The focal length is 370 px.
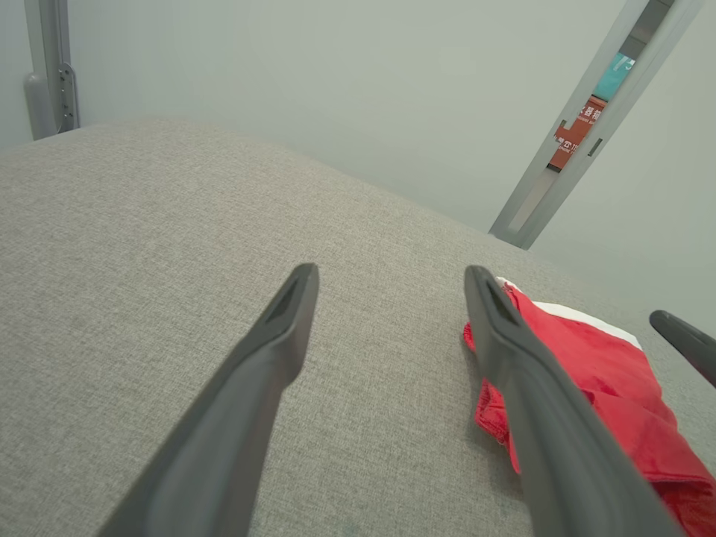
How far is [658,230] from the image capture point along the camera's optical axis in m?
0.681

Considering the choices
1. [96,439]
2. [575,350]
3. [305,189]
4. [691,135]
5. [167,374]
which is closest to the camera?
[96,439]

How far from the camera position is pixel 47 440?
17.0cm

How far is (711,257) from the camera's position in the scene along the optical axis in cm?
68.2

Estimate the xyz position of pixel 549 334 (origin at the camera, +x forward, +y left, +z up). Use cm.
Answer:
(25.9, -14.1, -4.9)

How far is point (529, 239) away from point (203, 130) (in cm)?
65.0

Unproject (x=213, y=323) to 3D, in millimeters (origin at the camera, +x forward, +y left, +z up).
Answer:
(234, 90, -34)

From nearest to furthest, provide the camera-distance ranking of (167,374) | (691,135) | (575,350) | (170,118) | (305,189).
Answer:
(167,374), (575,350), (305,189), (170,118), (691,135)

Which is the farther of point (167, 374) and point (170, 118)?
point (170, 118)

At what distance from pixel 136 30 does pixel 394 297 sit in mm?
800

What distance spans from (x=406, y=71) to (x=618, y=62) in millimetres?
359

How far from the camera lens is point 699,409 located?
1.010 feet

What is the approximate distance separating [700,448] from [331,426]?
1.001 ft

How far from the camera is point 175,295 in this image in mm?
241

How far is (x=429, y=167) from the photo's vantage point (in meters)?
0.726

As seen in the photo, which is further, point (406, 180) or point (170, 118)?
point (406, 180)

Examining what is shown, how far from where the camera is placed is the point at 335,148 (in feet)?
2.461

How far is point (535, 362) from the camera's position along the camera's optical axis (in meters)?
0.072

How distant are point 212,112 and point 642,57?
0.807 meters

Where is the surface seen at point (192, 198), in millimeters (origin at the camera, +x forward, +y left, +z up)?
(323, 145, 62)

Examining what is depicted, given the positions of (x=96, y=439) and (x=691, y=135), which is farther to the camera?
(x=691, y=135)

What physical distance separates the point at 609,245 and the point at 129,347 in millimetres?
839

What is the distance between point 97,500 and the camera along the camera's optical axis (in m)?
0.161
